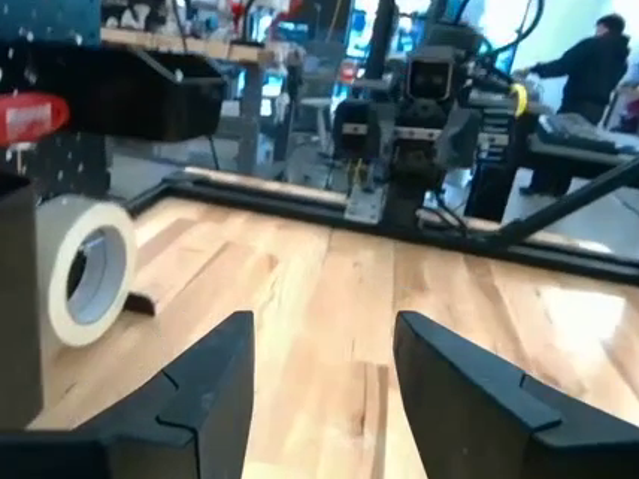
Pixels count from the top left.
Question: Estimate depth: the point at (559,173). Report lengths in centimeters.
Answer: 114.1 centimeters

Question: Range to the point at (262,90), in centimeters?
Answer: 211.9 centimeters

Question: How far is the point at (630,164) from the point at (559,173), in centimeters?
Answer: 51.1 centimeters

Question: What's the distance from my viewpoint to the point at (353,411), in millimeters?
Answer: 372 millimeters

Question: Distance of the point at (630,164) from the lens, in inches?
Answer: 25.7 inches

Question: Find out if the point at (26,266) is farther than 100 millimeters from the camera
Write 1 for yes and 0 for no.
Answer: 1

